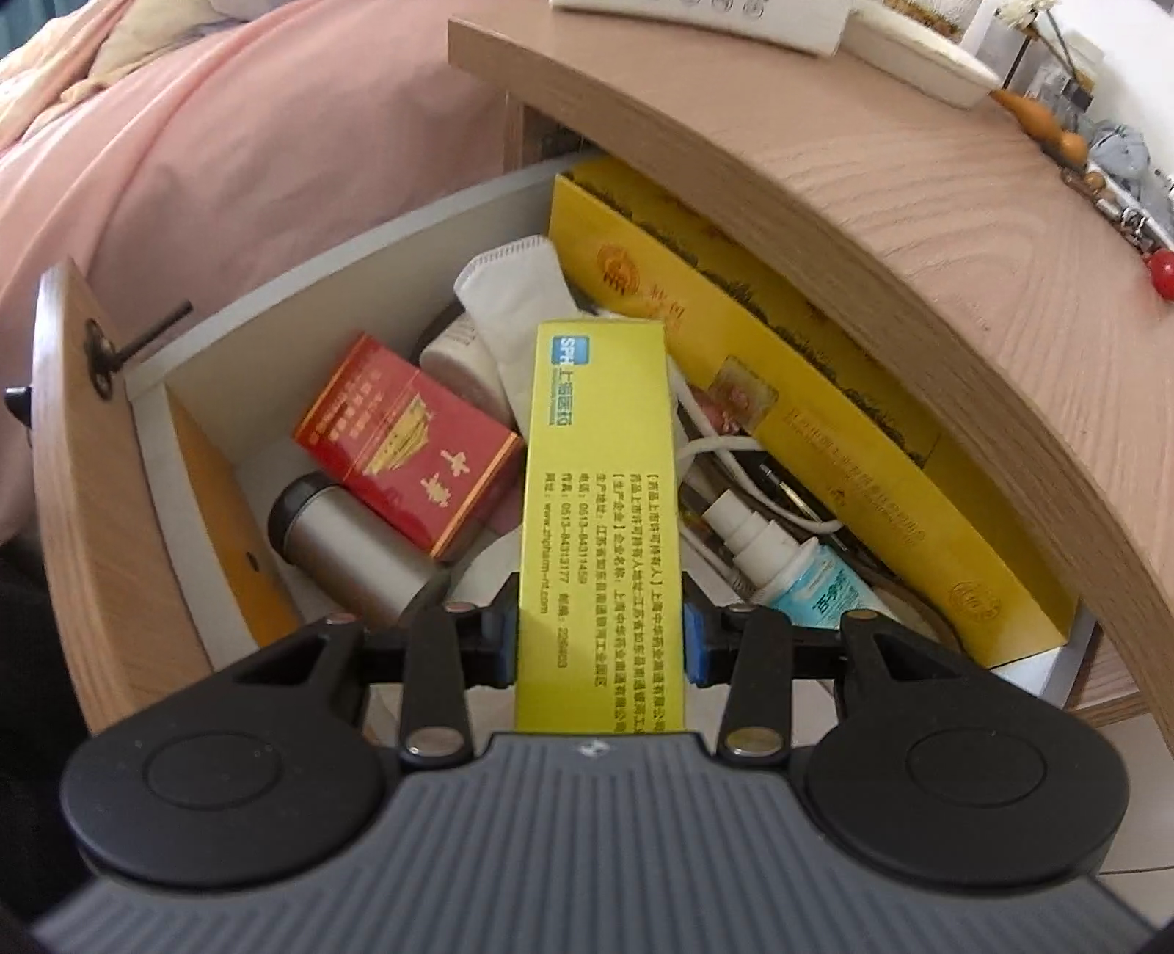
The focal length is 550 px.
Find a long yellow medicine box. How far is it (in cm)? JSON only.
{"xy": [599, 483], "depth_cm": 12.9}
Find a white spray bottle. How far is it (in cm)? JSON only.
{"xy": [777, 551], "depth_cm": 20.0}
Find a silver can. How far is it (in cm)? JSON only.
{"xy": [344, 543], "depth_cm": 18.0}
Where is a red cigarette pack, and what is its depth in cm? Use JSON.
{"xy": [408, 439], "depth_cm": 20.2}
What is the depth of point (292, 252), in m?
0.26
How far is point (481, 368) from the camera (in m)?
0.21
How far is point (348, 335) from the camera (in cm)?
21.4
